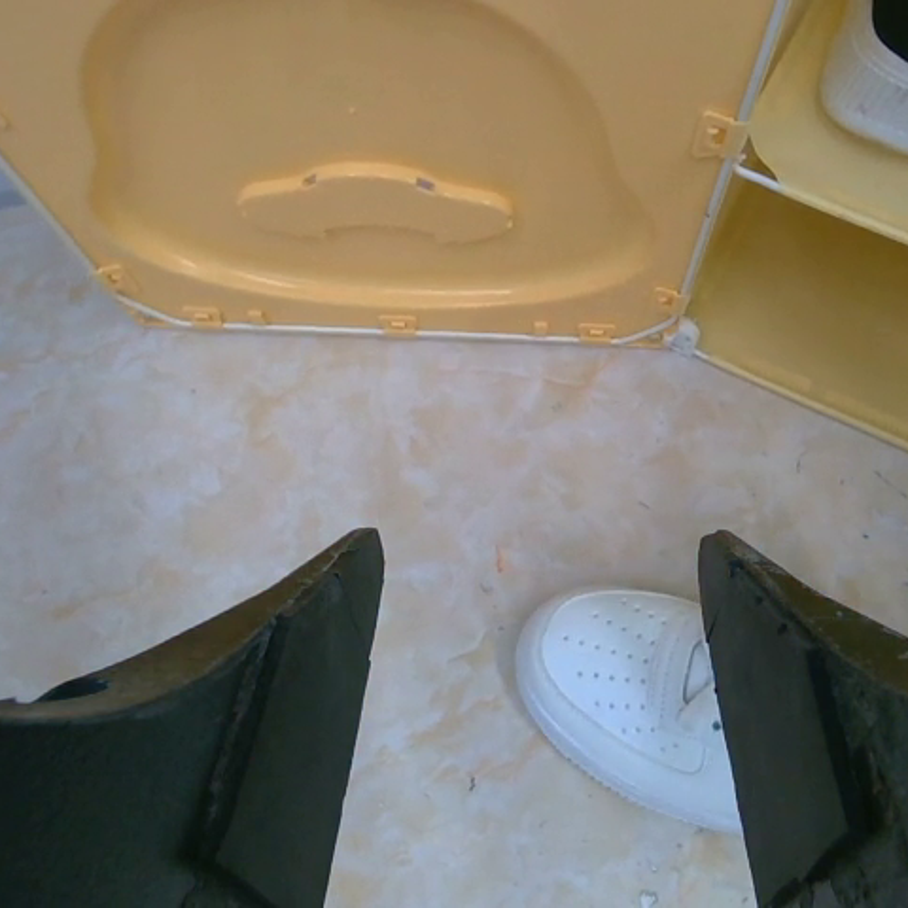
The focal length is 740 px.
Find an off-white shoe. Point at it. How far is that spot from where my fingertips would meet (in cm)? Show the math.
Where the fingertips would meet: at (541, 550), depth ≈ 14.9 cm
Off-white shoe: at (613, 672), depth ≈ 34.8 cm
Forward = object depth - fingertip depth = 34.8 - 14.9 = 19.9 cm
Right of the fingertips ≈ 3.5 cm
Down from the fingertips ≈ 8.4 cm
Distance = sqrt(forward^2 + right^2 + down^2) = sqrt(19.9^2 + 3.5^2 + 8.4^2) = 21.9 cm
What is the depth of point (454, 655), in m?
0.41
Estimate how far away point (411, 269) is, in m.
0.42
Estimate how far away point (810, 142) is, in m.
0.34
